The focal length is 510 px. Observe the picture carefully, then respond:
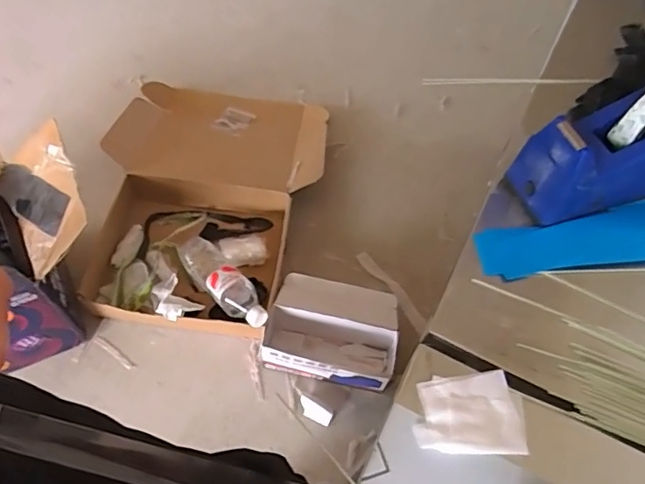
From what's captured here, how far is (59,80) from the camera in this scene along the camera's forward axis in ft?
4.040

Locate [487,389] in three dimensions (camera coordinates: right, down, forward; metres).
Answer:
(0.131, 0.118, 0.405)

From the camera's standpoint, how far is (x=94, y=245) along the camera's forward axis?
94.4 centimetres

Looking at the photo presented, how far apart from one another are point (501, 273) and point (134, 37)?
132.4 centimetres

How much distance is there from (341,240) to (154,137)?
0.443 m

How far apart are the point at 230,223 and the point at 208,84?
1.718ft

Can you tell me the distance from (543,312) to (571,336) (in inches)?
1.16

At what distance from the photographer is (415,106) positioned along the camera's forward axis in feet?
3.955

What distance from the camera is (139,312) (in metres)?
0.854

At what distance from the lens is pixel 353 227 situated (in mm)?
1018

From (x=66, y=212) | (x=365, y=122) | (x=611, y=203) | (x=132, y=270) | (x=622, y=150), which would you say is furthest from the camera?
(x=365, y=122)

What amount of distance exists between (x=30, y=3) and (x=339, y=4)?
896 mm

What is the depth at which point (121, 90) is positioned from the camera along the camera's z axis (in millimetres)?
1171

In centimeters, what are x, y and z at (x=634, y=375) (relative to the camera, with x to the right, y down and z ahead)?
(25.8, 11.0, 42.1)

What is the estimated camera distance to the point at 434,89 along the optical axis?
1.230m

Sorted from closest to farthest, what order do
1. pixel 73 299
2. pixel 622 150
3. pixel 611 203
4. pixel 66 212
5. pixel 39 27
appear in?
pixel 622 150, pixel 611 203, pixel 66 212, pixel 73 299, pixel 39 27

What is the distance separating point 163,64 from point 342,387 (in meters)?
1.018

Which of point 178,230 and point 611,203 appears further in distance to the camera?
point 178,230

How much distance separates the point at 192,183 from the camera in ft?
3.198

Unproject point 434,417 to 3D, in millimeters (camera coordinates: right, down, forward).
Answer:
(87, 137, 394)

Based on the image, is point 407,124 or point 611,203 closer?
point 611,203

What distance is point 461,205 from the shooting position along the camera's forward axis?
3.610 feet

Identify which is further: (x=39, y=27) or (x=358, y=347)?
(x=39, y=27)
